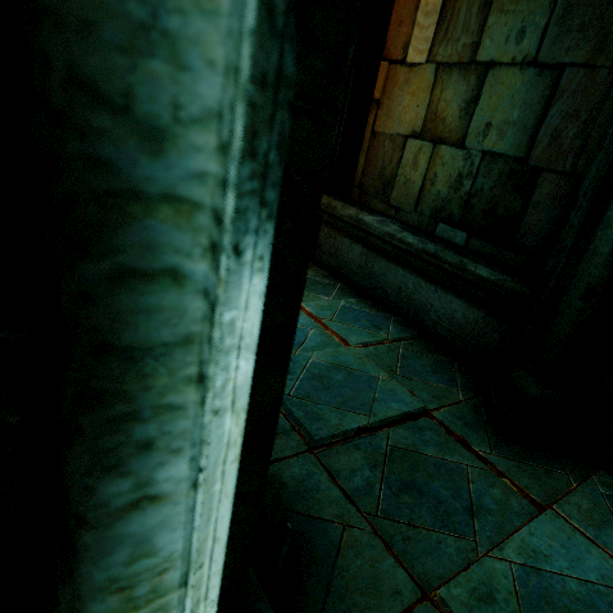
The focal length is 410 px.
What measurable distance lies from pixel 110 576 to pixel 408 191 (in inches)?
193

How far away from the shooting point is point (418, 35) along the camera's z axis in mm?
4551

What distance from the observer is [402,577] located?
1635 millimetres

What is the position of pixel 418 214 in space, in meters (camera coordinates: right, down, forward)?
(1.29, -1.03, 4.66)

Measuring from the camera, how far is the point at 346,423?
2455 mm

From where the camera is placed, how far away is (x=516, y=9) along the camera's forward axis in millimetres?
3631

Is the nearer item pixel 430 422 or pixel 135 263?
pixel 135 263

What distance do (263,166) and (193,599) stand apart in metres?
0.47

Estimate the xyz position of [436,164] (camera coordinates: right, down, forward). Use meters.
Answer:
(1.41, -1.51, 4.42)

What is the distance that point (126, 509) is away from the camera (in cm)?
29

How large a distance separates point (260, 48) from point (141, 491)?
30 centimetres

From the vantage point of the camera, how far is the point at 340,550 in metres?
1.71

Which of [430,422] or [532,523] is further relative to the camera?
[430,422]

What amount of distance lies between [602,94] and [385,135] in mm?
2396

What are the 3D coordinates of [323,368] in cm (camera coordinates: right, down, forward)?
(13, 47, 301)

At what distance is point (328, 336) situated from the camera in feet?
12.0

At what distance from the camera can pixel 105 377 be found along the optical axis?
243 millimetres

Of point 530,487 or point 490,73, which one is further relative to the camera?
point 490,73

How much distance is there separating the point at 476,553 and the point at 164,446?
6.86 feet

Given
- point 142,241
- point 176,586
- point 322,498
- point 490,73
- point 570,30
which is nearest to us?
point 142,241

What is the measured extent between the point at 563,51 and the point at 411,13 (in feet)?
6.47

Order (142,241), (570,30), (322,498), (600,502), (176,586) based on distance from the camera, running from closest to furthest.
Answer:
1. (142,241)
2. (176,586)
3. (322,498)
4. (600,502)
5. (570,30)

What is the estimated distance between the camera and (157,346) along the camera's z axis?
9.9 inches
